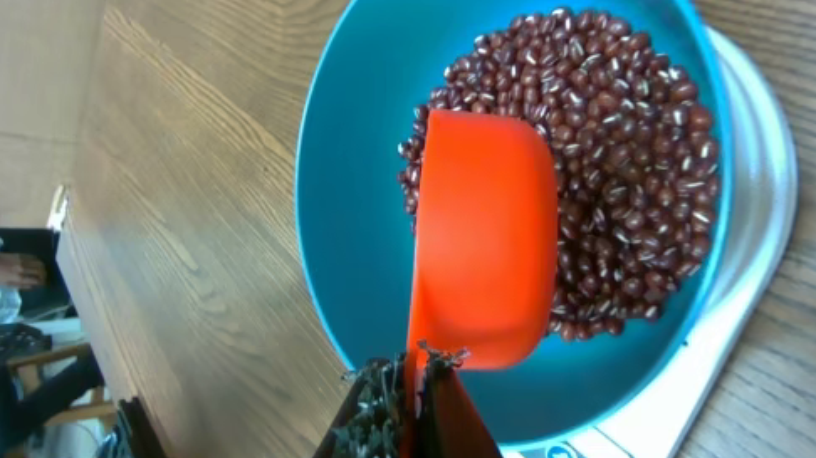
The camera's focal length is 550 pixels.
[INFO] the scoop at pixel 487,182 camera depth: 12 centimeters
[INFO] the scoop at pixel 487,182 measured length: 6 centimeters
